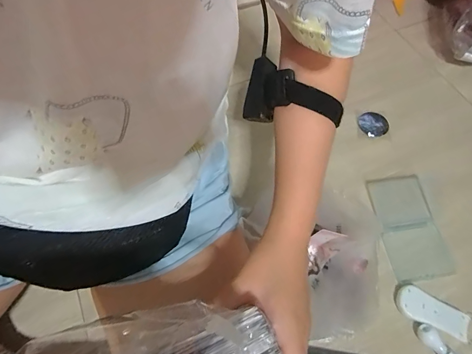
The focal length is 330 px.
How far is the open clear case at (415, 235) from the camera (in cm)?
54.3
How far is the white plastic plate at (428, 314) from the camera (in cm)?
47.1
